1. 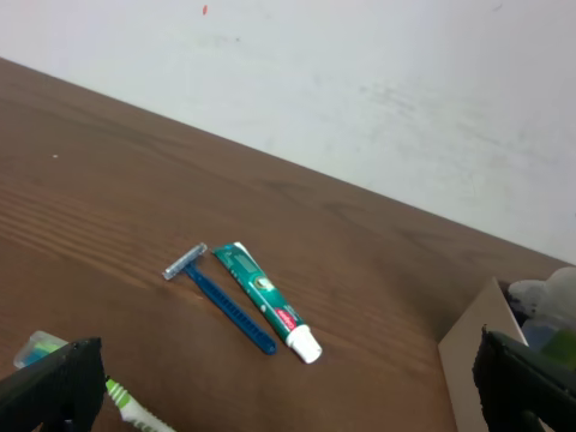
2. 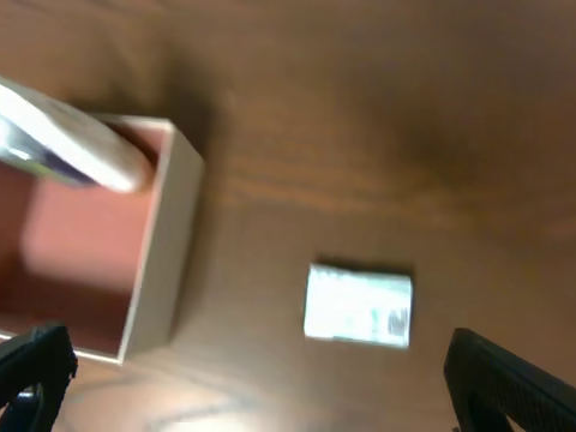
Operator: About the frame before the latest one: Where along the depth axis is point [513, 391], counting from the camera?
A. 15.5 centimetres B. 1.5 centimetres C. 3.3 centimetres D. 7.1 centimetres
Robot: D
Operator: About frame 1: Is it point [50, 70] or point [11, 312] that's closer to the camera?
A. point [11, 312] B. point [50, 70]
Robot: A
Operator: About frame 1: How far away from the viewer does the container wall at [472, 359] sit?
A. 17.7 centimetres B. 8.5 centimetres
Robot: B
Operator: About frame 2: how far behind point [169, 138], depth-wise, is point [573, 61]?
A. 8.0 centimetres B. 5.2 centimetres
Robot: A
